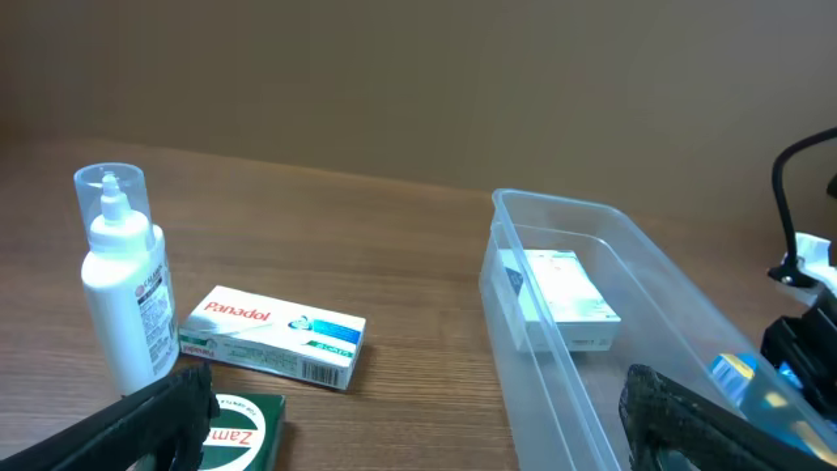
Would the Panadol box located at <275, 336> be on the left or right hand side of a person looking over the camera's shoulder?
Answer: left
Is less or more of the Panadol box located at <275, 336> found on the photo's left half than on its right half?
Answer: more
Of right or left, which half of the picture contains the bottle located at <123, 295>?
Answer: left
